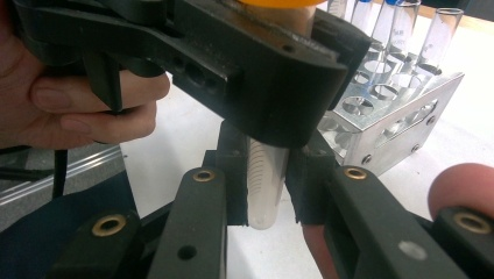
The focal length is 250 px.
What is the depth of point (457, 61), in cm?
31.5
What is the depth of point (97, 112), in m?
0.13
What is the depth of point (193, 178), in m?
0.07
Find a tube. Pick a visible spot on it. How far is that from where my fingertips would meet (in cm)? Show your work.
Where the fingertips would meet: at (266, 154), depth ≈ 11.2 cm
Tube: at (447, 15), depth ≈ 15.6 cm
Ahead = object depth − fingertip depth = 15.6 − 11.2 = 4.4 cm
Right of the fingertips ≈ 11.6 cm
Down from the fingertips ≈ -8.4 cm
Total distance = √(ahead² + right² + down²) = √(4.4² + 11.6² + (-8.4)²) = 15.0 cm
